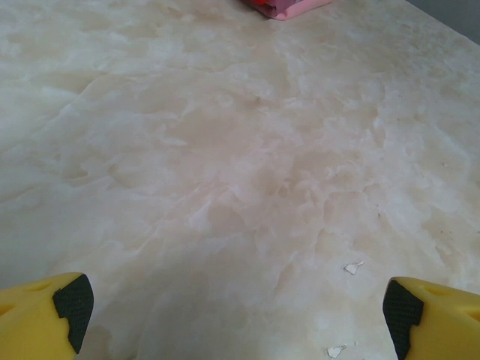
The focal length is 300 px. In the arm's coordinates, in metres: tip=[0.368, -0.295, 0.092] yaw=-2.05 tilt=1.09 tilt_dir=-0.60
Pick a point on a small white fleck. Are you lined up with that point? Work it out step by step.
Small white fleck: pixel (352, 268)
Spot straight below the gripper: (205, 329)
Offset right in the image ≈ 0.093 m
Offset up in the image ≈ 0.040 m
Image right, in the arm's axes = (cos(yaw), sin(yaw)) = (cos(-2.05), sin(-2.05)) = (-0.461, -0.887)
Image up, in the arm's axes = (-sin(yaw), cos(yaw)) = (0.887, -0.461)
Move = offset right * image right + offset up * image up = 0.093 * (-0.461, -0.887) + 0.040 * (0.887, -0.461) = (-0.007, -0.101) m
Target = tip + move = (0.368, -0.295) + (-0.007, -0.101) = (0.361, -0.396) m
Distance to move = sqrt((-0.007)^2 + (-0.101)^2) = 0.101 m
Lined up (within 0.02 m)? 0.101 >= 0.02, so no
